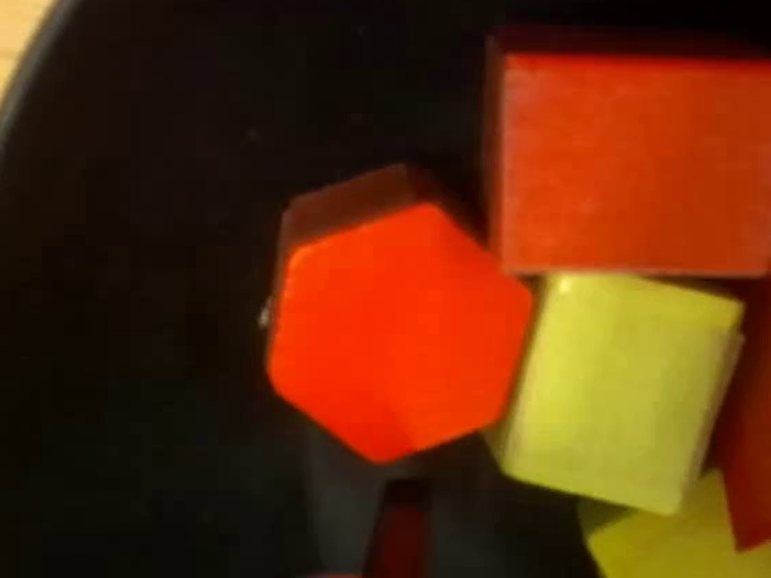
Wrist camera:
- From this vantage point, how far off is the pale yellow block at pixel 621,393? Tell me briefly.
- 0.146 meters, roughly.
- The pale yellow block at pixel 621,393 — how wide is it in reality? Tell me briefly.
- 0.030 meters, roughly.
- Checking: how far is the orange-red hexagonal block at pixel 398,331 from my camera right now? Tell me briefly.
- Depth: 0.141 meters.
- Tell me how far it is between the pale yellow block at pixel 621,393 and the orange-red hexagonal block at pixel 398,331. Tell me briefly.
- Around 0.033 meters, point to point.
